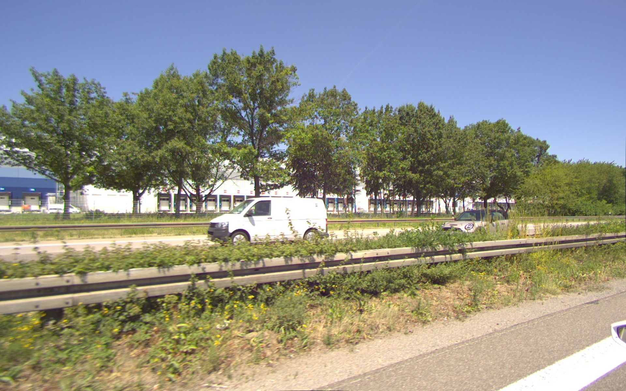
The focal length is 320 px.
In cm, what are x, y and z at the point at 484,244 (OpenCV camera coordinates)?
(340, 90, 644)

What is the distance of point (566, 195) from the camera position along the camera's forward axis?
5689 cm

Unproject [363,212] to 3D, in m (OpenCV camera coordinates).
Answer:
(2.18, 0.66, 14.61)

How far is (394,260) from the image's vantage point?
5.08 meters

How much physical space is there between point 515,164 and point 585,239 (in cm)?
6226

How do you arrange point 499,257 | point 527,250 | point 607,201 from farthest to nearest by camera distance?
point 607,201 → point 527,250 → point 499,257

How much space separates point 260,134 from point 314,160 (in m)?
10.2

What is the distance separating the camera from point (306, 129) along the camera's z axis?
38201 millimetres

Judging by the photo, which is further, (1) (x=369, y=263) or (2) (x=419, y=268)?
(2) (x=419, y=268)

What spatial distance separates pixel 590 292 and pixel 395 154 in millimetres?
41836

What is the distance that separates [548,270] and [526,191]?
6131 cm

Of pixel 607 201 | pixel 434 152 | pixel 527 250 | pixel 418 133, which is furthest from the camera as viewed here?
pixel 607 201

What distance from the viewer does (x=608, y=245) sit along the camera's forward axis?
9158mm

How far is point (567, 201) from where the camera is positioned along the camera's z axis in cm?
5610

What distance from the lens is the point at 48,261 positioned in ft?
27.6

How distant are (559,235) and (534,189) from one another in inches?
2231

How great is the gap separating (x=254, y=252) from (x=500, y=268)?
5.16 m

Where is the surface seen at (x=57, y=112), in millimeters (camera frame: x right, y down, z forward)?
(-22543, -7196, 28103)

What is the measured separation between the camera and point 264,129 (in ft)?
137

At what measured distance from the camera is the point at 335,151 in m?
49.5

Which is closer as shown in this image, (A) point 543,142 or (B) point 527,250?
(B) point 527,250

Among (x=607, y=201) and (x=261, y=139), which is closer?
(x=261, y=139)

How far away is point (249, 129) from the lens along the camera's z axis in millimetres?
40905
